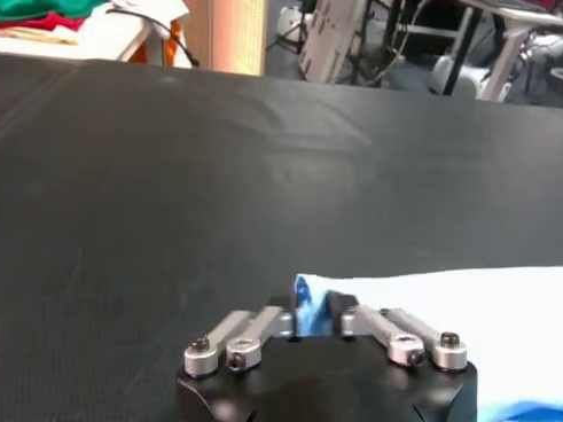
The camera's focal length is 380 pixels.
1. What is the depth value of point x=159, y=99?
434 mm, roughly.
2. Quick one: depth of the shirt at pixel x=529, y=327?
Depth: 250 mm.
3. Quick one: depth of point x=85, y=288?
Approximately 228 mm.
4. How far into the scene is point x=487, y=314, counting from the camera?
The depth is 254 mm.
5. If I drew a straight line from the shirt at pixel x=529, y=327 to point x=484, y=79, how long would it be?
The distance is about 2820 mm.
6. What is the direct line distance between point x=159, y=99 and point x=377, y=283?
Approximately 324 mm.
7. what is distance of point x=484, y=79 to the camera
About 2568 mm.
